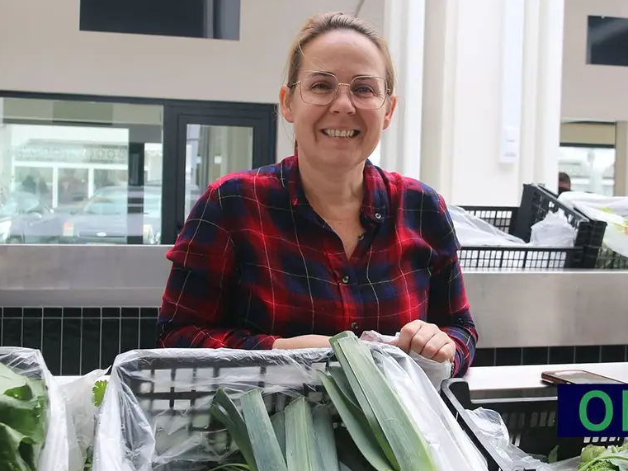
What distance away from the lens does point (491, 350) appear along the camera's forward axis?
245cm

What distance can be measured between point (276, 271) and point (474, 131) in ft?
8.61

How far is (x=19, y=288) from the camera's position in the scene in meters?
2.56

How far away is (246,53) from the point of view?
5.96m

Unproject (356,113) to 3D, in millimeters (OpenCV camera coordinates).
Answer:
(76, -216, 1261)

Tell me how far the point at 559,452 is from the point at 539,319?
130cm

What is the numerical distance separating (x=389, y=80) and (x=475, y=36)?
2533 millimetres

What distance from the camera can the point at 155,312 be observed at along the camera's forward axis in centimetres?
259

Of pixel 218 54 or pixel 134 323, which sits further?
pixel 218 54

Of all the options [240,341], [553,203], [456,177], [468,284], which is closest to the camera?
[240,341]

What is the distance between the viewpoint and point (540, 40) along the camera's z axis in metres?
3.79

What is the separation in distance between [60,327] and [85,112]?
3676mm

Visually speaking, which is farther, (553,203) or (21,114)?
(21,114)

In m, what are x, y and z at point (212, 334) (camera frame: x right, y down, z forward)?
(-0.18, 0.18, 1.30)

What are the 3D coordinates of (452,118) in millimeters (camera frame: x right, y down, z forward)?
(725, -613, 3719)

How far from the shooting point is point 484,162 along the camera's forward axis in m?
3.71

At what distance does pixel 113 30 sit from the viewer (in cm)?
568

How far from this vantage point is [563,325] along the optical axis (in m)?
2.38

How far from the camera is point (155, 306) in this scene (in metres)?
2.56

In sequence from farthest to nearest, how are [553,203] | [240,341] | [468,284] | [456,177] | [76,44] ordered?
[76,44] > [456,177] > [553,203] > [468,284] > [240,341]

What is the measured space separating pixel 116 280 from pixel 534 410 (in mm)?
1827

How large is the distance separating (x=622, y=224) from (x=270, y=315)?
178 centimetres
